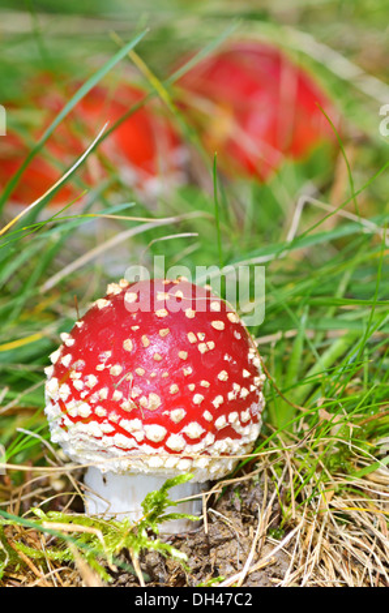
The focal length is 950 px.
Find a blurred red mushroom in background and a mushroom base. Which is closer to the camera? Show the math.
Blurred red mushroom in background: at (255, 108), depth ≈ 47.0 cm
Mushroom base: at (133, 494), depth ≈ 28.7 cm
Depths: 28.7 < 47.0
Closer to the camera: mushroom base
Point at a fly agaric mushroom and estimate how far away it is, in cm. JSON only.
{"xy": [153, 391], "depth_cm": 26.7}
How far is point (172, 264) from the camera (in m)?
0.36
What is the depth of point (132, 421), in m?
0.26
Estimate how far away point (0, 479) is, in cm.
30.8
